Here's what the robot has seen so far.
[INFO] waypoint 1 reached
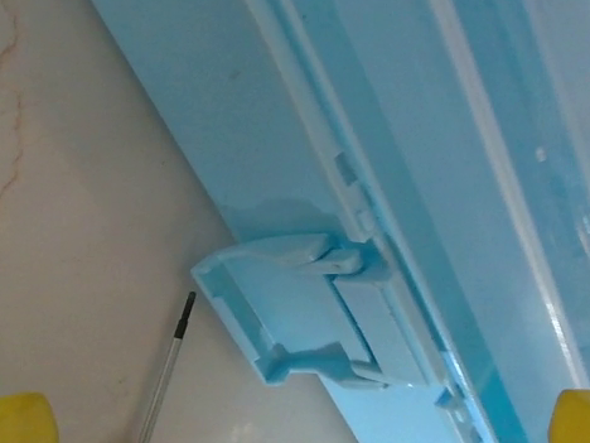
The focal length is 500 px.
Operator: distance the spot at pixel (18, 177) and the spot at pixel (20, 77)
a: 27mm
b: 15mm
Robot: a
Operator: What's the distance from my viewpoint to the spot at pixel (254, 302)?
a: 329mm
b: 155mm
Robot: b
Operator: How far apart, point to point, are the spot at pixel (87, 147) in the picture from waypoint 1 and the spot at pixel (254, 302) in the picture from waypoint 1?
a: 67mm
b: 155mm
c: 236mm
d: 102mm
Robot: a
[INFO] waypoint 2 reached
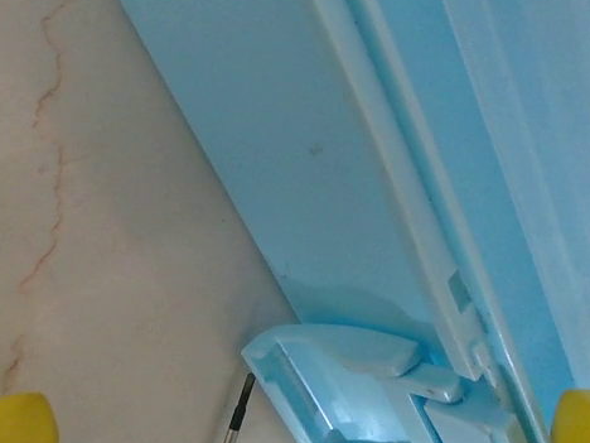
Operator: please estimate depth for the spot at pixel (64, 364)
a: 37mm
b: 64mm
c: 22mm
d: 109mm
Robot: d
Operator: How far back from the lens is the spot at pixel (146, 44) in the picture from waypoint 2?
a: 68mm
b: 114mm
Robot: b
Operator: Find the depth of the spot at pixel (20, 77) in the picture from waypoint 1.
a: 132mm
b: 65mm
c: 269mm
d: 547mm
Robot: a
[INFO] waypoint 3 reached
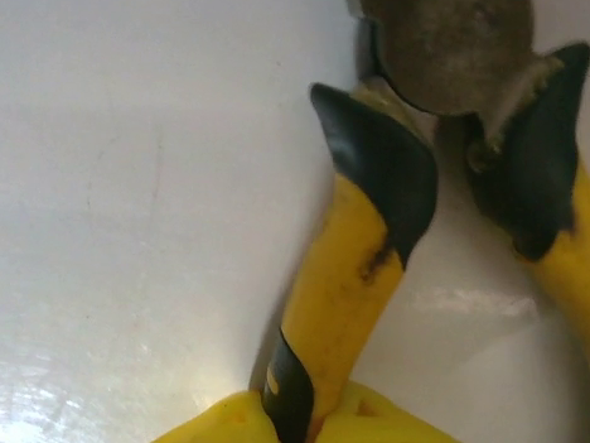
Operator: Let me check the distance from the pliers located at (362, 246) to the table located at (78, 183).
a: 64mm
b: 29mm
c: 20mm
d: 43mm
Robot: d
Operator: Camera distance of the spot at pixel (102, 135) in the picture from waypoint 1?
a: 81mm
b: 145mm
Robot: b
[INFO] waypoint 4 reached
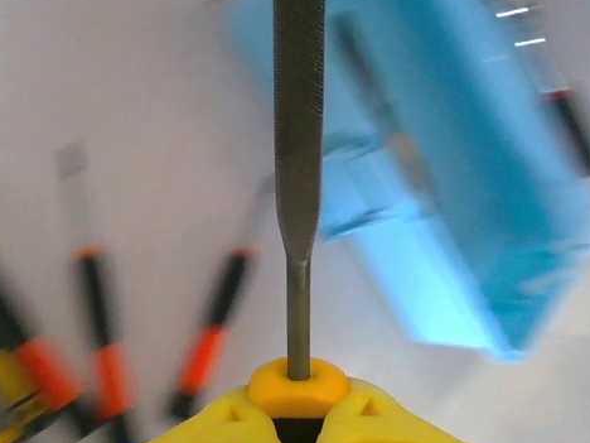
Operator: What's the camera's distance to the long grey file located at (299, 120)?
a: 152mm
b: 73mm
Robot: b
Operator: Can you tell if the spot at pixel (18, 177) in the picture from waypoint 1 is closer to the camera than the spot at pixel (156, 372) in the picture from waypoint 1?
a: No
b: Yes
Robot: b
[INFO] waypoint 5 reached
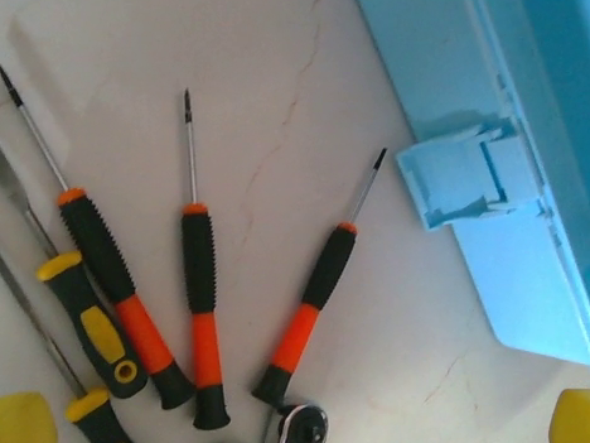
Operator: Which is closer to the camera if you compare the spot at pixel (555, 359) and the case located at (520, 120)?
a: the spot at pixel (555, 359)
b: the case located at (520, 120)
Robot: b
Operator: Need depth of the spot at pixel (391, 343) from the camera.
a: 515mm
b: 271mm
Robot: b
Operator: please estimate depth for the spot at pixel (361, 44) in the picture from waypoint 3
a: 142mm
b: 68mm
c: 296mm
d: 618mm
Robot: b
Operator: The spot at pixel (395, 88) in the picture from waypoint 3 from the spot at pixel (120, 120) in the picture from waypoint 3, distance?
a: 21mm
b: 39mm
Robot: b
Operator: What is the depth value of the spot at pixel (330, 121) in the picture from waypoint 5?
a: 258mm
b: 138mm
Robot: a
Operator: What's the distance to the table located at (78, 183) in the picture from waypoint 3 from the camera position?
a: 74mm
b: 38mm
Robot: a
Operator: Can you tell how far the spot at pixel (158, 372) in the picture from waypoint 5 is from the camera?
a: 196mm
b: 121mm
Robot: a
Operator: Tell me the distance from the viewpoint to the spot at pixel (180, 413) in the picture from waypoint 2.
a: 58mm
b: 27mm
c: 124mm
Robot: c
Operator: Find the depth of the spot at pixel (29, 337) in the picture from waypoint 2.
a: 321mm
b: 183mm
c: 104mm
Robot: c
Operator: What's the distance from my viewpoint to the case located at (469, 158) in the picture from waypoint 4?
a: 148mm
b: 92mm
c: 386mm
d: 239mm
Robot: c
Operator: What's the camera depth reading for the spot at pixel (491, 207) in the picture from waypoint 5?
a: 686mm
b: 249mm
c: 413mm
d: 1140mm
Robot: b
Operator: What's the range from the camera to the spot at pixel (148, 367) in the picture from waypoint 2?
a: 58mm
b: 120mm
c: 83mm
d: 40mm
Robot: b
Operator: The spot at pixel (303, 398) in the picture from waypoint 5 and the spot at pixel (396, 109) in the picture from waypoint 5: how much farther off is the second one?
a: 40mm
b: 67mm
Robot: a
